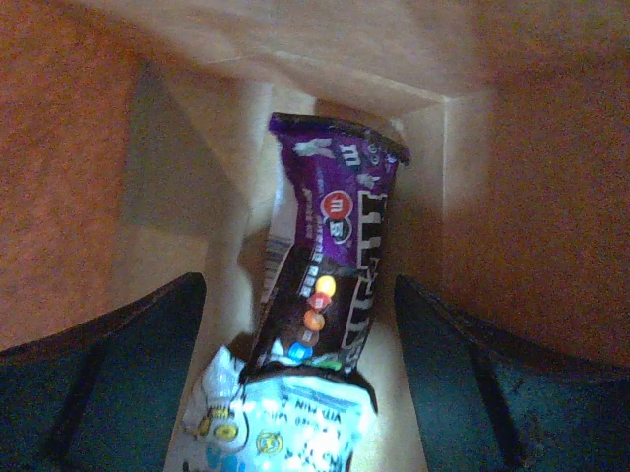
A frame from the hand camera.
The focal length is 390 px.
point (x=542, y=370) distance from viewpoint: 0.065 m
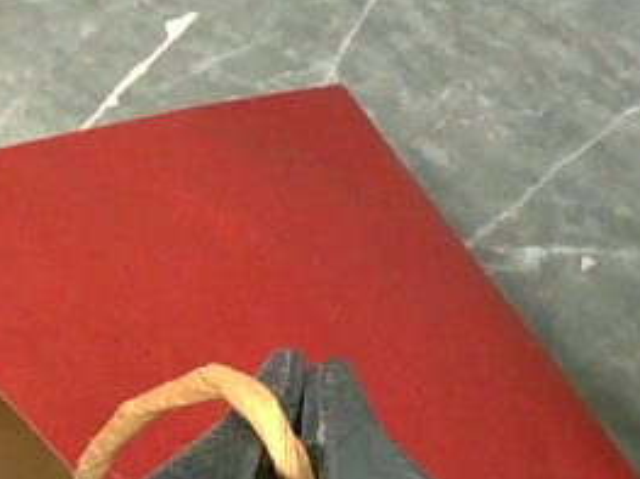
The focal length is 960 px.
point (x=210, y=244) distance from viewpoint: 0.262 m
